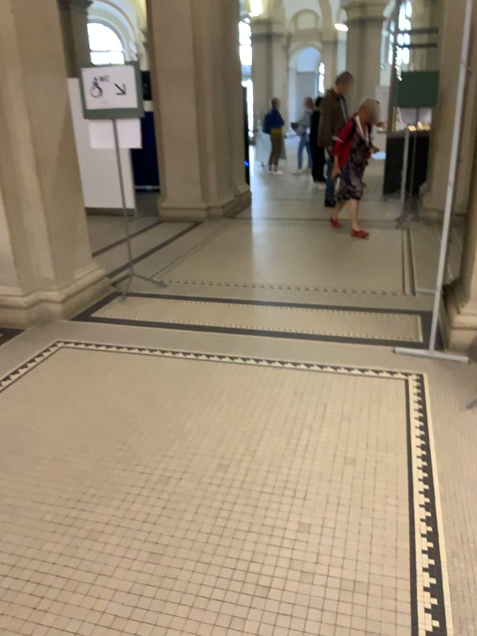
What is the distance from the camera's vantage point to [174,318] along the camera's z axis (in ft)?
13.3

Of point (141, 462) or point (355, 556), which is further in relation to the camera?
point (141, 462)

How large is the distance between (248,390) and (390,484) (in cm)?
101

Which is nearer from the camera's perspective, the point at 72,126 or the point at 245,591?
the point at 245,591

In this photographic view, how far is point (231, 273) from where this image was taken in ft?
16.2

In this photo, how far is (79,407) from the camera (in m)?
2.83

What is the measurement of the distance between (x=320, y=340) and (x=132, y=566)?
2.10m

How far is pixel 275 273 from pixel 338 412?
2359 mm

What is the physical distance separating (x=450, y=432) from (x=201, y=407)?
1.22 metres

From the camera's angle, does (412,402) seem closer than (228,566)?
No

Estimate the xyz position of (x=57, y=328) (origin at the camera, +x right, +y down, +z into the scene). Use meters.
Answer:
(-1.34, 0.09, 3.91)

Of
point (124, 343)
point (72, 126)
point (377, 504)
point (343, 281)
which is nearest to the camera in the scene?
point (377, 504)

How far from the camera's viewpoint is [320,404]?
2793 millimetres

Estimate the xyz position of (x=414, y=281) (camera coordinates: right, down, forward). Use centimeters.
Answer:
(149, -30, 453)

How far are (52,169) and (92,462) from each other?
2.44m

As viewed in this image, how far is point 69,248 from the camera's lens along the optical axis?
13.9 feet

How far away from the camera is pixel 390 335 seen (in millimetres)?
3621

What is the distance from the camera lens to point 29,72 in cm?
368

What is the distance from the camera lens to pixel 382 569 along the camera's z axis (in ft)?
5.88

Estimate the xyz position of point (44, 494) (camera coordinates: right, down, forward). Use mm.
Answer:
(-800, 732, 2195)

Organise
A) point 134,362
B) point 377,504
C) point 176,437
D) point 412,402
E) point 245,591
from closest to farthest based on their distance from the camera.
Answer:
point 245,591 < point 377,504 < point 176,437 < point 412,402 < point 134,362

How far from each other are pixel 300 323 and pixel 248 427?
56.5 inches

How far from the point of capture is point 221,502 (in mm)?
2123
